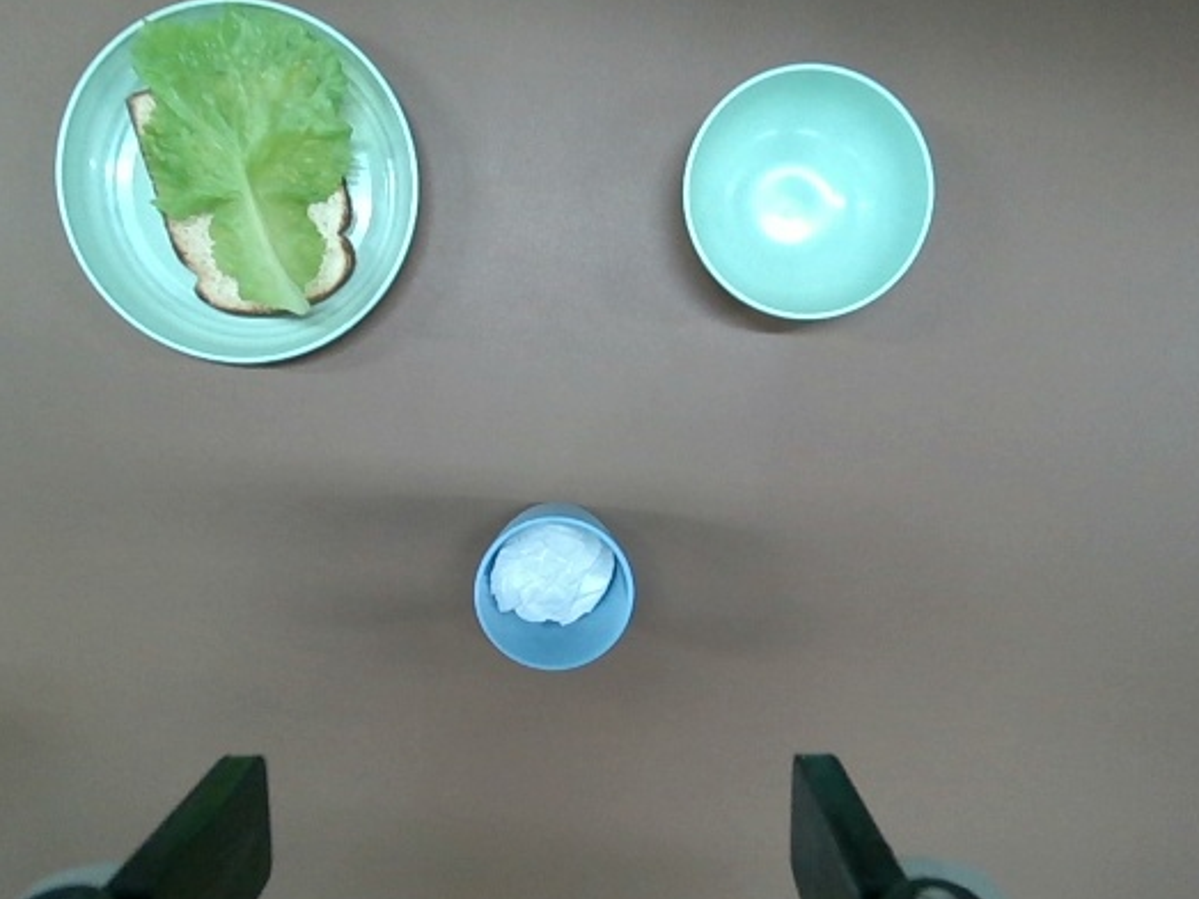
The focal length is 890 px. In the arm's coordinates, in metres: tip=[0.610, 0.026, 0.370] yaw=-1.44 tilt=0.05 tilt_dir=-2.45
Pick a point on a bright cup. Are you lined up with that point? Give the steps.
Bright cup: pixel (574, 645)
Spot straight below the gripper: (555, 459)
Gap right in the image ≈ 0.008 m
Gap up in the image ≈ -0.090 m
Image right, in the arm's axes = (cos(yaw), sin(yaw)) = (cos(-1.44), sin(-1.44)) = (0.130, -0.991)
Image up, in the arm's axes = (-sin(yaw), cos(yaw)) = (0.991, 0.130)
Move = gap right × image right + gap up × image up = 0.008 × (0.130, -0.991) + (-0.090) × (0.991, 0.130) = (-0.088, -0.020) m
Target = tip + move = (0.610, 0.026) + (-0.088, -0.020) = (0.522, 0.006) m
Distance to move = √((-0.088)² + (-0.020)²) = 0.090 m
Lined up (within 0.02 m)? 0.090 ≥ 0.02, so no
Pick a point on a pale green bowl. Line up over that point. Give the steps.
Pale green bowl: pixel (808, 170)
Spot straight below the gripper: (555, 459)
Gap right in the image ≈ 0.150 m
Gap up in the image ≈ 0.166 m
Image right, in the arm's axes = (cos(yaw), sin(yaw)) = (cos(-1.44), sin(-1.44)) = (0.130, -0.991)
Image up, in the arm's axes = (-sin(yaw), cos(yaw)) = (0.991, 0.130)
Move = gap right × image right + gap up × image up = 0.150 × (0.130, -0.991) + 0.166 × (0.991, 0.130) = (0.184, -0.127) m
Target = tip + move = (0.610, 0.026) + (0.184, -0.127) = (0.794, -0.101) m
Distance to move = √(0.184² + (-0.127)²) = 0.224 m
Lined up already (within 0.02 m)? 0.224 ≥ 0.02, so no
